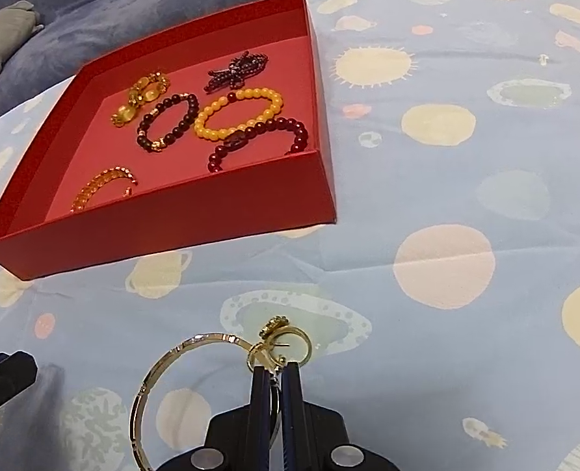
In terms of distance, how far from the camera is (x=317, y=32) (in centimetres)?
35.3

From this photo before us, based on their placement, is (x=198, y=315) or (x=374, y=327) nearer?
(x=374, y=327)

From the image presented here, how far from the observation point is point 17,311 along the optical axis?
0.794 ft

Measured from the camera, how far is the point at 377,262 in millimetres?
192

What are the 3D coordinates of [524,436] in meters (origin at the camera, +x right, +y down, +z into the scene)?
(0.095, 0.077, 0.127)

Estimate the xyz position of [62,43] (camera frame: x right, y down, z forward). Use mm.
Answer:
(-591, -532, 861)

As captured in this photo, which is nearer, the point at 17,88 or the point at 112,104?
the point at 112,104

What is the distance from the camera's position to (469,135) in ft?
0.746

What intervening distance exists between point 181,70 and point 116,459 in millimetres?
354

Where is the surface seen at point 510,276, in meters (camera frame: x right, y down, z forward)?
(0.104, 0.017, 0.168)

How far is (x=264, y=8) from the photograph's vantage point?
33.3cm

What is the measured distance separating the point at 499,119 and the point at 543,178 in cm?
5.5

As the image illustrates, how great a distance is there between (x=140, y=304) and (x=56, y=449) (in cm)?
9.9

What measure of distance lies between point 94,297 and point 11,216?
113 millimetres

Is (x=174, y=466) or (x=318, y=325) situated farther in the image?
(x=318, y=325)

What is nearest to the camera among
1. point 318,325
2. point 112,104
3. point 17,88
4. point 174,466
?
point 174,466

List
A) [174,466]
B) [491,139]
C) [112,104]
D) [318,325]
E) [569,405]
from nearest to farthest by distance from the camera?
[174,466]
[569,405]
[318,325]
[491,139]
[112,104]

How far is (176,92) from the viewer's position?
35.4cm

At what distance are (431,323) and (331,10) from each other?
1.149 ft

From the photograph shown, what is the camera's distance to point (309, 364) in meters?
0.171

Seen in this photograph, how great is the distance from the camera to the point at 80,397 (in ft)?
0.618

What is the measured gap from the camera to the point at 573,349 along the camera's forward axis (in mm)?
140

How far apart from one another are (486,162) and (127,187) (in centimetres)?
24.5
